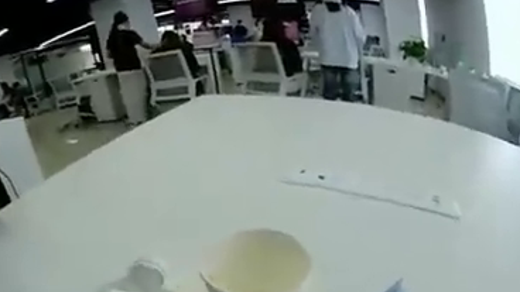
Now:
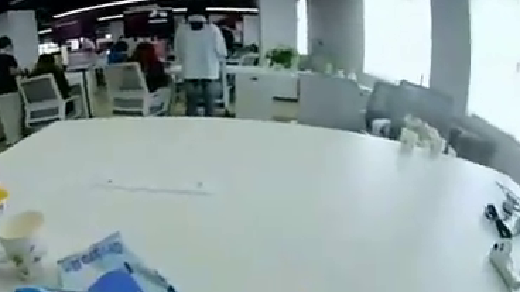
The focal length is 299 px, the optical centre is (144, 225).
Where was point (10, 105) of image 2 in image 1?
[133, 82]
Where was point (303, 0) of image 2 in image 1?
out of view
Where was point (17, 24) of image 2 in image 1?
[132, 5]
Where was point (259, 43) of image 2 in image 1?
[383, 34]
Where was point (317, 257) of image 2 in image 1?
out of view
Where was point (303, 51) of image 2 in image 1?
[427, 46]
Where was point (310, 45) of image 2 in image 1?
[431, 40]
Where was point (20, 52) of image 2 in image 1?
[138, 32]
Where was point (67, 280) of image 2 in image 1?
out of view
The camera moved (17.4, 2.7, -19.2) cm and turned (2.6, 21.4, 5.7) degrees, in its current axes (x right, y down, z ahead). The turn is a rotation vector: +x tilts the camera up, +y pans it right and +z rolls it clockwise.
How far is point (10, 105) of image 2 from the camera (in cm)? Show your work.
Match in image 1: (133, 82)
Lens distortion: too large to triangulate
Depth by eye ≈ 321.2 cm
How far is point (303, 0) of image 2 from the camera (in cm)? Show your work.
Match in image 1: out of view, so can't triangulate
Depth by eye ≈ 390.8 cm
